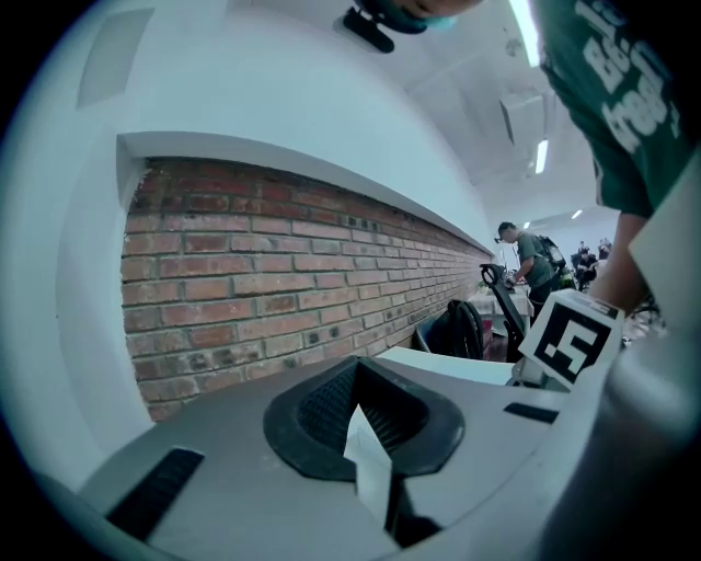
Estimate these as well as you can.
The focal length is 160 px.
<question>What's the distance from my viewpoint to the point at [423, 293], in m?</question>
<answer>Approximately 0.956 meters.</answer>
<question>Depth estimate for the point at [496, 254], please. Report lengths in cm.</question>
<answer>Approximately 333.4 centimeters.</answer>
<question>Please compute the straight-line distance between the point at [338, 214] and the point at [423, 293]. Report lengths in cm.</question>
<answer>Approximately 67.6 centimeters.</answer>
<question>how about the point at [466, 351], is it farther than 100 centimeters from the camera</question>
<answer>Nope.</answer>
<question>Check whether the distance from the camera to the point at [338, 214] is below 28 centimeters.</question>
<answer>Nope.</answer>
